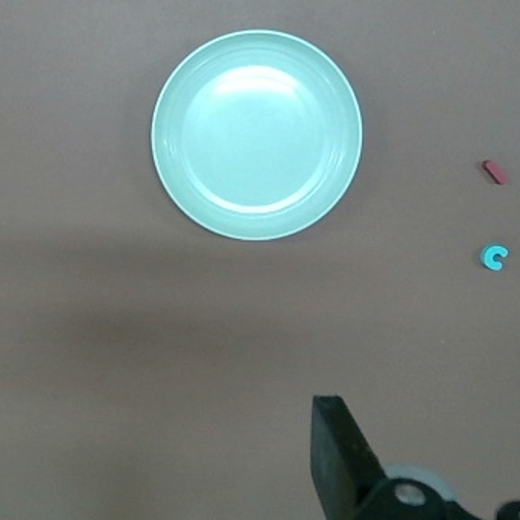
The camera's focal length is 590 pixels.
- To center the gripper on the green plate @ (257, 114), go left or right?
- Right.
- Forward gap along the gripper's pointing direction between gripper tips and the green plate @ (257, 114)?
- 16 in.
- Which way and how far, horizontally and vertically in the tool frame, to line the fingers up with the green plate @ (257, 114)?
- Right: 3 in, up: 4 in.
